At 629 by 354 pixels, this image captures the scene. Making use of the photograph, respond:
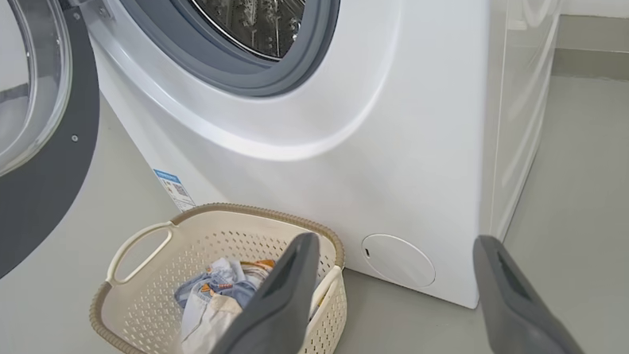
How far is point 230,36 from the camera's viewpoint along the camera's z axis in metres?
0.551

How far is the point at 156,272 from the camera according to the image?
1.913 feet

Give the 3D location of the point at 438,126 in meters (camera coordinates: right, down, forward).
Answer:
(0.111, -0.045, 0.342)

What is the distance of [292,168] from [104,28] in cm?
31.0

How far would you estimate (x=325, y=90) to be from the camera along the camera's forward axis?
417 mm

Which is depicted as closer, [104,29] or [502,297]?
[502,297]

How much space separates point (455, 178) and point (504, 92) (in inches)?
3.61

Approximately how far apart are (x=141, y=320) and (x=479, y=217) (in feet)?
1.490

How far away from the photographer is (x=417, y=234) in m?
0.447

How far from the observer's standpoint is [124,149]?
1.145 m

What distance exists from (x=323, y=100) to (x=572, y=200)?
1.546 feet

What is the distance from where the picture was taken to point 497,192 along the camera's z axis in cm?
41.1

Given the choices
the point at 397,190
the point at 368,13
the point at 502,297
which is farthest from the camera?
the point at 397,190

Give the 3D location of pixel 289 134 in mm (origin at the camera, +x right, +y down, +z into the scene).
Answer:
(-28, -52, 492)

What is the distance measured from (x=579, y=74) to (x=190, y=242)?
36.48 inches

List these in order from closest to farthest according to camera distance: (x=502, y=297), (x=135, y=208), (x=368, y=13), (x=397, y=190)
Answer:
(x=502, y=297) < (x=368, y=13) < (x=397, y=190) < (x=135, y=208)

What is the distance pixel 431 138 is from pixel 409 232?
0.145 m

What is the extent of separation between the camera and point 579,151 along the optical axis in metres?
0.688

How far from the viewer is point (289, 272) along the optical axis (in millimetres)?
91

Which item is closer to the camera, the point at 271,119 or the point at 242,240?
the point at 271,119

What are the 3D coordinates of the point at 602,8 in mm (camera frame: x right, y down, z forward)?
(737, -439, 903)

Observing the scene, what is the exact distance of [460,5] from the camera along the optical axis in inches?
10.61

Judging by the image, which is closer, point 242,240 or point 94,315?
point 94,315
